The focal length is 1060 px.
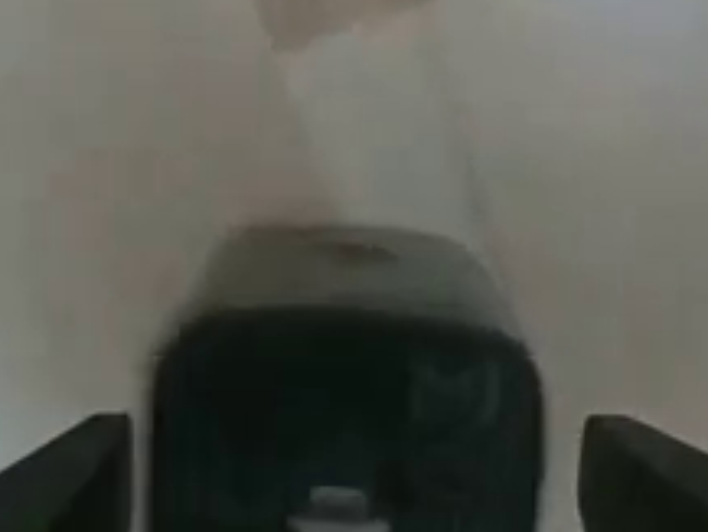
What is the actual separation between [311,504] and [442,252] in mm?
39

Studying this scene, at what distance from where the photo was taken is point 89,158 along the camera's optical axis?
0.379 feet

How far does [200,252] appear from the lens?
118mm

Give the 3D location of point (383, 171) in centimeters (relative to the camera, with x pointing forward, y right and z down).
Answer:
(11.6, 0.3, -1.0)

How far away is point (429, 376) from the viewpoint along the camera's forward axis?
0.081 metres

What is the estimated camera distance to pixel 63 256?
0.386 ft

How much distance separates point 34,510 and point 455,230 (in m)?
0.057

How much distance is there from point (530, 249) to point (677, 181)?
0.056ft

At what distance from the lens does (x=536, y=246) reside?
11.8 centimetres

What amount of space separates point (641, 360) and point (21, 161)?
72 millimetres

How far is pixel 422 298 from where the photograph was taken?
0.089 m

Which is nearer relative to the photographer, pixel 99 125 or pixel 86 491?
pixel 86 491

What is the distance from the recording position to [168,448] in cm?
8.1

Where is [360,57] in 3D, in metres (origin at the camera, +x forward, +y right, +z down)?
(0.113, 0.000, -0.022)

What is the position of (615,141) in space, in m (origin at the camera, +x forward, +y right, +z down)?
(0.116, 0.027, -0.013)

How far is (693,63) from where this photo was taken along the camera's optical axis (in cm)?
11.4

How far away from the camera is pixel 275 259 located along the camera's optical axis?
0.103 metres
